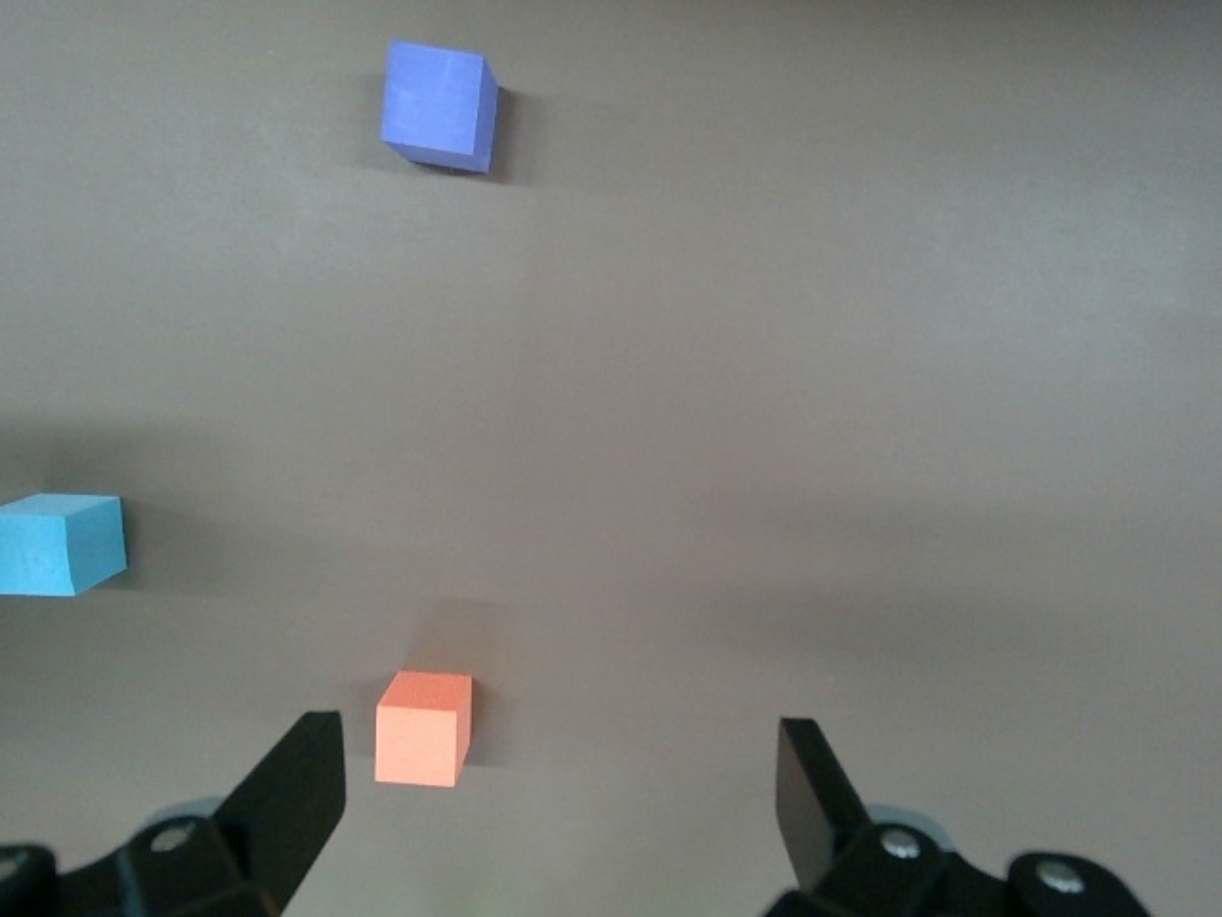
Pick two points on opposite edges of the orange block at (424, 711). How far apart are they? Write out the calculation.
Physical size ≈ 8.4 cm
Edge pixels: (419, 784), (427, 672)
Size in pixels = √((427 − 419)² + (784 − 672)²) = 112 px
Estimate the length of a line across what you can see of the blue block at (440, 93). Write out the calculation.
Physical size ≈ 6.9 cm
Edge pixels: (431, 163), (447, 50)
Size in pixels = √((447 − 431)² + (163 − 50)²) = 114 px
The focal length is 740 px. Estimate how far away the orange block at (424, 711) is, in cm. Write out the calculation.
Distance from the camera = focal length × physical size ÷ size in pixels = 740 × 8.4 ÷ 112 = 55.5 cm
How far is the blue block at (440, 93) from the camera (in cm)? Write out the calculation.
Distance from the camera = focal length × physical size ÷ size in pixels = 740 × 6.9 ÷ 114 = 44.8 cm
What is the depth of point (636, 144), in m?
0.525
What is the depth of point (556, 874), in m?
0.639
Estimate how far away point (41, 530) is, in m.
0.516
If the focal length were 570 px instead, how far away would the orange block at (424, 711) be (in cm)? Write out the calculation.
Distance from the camera = focal length × physical size ÷ size in pixels = 570 × 8.4 ÷ 112 = 42.8 cm
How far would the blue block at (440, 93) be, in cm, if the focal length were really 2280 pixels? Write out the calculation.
Distance from the camera = focal length × physical size ÷ size in pixels = 2280 × 6.9 ÷ 114 = 138.0 cm
